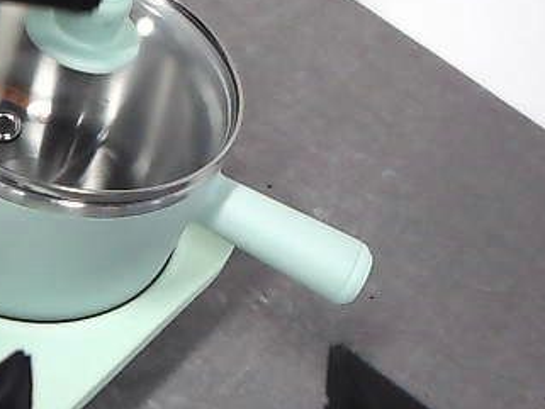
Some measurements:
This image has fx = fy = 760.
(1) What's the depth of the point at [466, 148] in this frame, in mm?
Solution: 673mm, roughly.
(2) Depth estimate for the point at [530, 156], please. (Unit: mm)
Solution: 704mm.
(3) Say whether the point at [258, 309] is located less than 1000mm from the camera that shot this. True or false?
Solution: True.
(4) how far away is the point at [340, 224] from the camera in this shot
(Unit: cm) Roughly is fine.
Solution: The camera is 55cm from the point at [340, 224].
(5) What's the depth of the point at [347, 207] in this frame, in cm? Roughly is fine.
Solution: 56cm, roughly.
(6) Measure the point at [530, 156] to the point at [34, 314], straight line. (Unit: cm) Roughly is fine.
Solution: Somewhere around 50cm.
